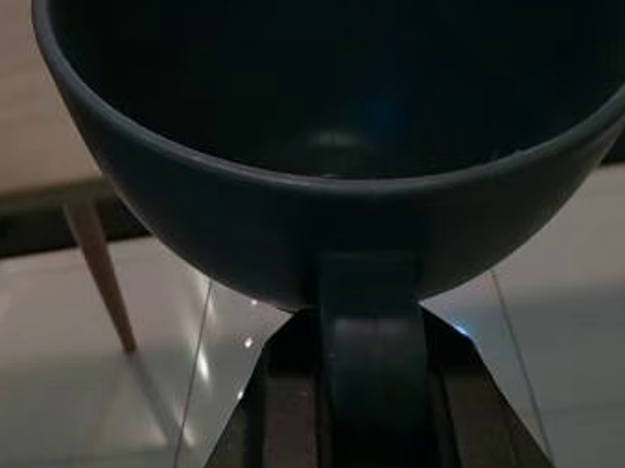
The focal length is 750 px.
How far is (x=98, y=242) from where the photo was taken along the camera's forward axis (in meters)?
1.188

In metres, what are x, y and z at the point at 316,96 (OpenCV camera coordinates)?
(0.001, -0.032, 0.175)

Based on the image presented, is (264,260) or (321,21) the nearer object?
(264,260)

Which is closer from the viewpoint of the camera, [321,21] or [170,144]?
[170,144]

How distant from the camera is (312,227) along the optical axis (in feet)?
0.293

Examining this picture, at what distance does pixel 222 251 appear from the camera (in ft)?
0.348

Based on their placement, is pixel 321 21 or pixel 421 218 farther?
pixel 321 21

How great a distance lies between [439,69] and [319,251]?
83mm

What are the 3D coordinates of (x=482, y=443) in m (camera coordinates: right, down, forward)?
(0.017, 0.021, 0.078)

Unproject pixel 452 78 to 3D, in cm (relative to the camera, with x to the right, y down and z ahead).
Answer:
(2.9, -3.3, 16.0)

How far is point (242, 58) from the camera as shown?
0.542 ft

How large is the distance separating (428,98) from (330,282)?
0.286ft

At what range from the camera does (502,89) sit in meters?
0.151

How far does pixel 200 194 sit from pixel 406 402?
1.34 inches

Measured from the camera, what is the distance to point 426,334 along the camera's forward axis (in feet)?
0.311

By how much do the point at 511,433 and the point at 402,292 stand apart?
2.0 cm

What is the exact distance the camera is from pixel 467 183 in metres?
0.086

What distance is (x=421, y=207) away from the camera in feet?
0.285

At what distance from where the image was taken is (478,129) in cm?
15.8

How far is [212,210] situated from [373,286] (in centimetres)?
2.2
